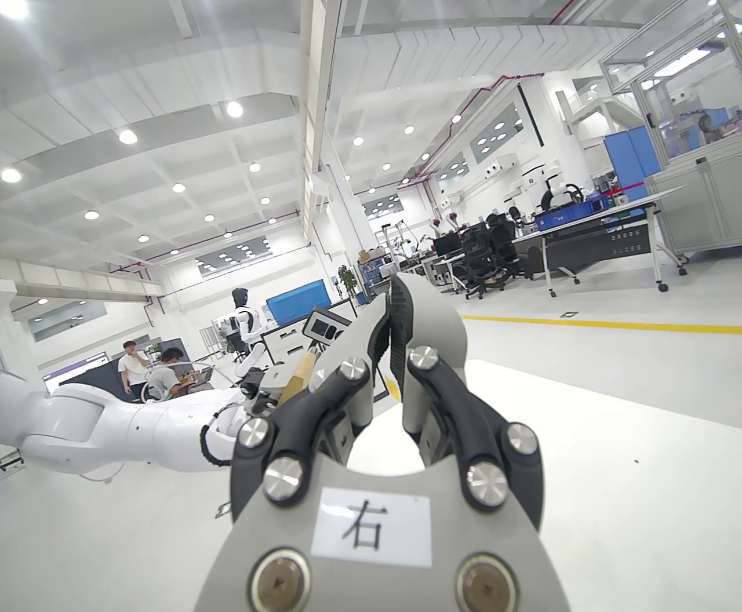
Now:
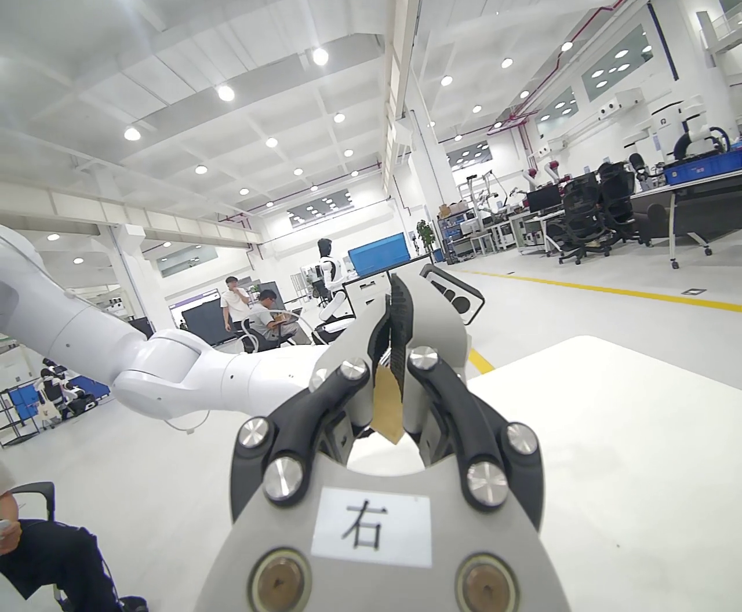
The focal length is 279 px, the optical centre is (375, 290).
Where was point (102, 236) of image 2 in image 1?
out of view
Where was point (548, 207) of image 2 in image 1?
[451, 251]
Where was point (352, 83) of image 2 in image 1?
[271, 137]
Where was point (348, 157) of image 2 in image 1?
[264, 205]
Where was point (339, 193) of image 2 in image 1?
[256, 240]
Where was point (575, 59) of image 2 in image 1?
[464, 129]
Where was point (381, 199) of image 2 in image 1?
[301, 246]
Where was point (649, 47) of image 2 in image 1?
[520, 120]
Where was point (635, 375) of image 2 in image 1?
[504, 386]
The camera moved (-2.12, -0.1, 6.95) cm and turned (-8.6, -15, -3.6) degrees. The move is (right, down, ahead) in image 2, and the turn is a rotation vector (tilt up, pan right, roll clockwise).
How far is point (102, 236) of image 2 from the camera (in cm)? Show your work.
Match in image 1: out of view, so can't triangulate
Depth: about 417.0 cm
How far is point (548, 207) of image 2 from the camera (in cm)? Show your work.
Match in image 1: (451, 251)
Lens distortion: small
Corrected for the turn = (451, 251) rotated by (8.6, 15, 3.6) degrees = (546, 208)
Parallax in x = 546 - 548 = -2 px, too small to triangulate
Depth: about 417.8 cm
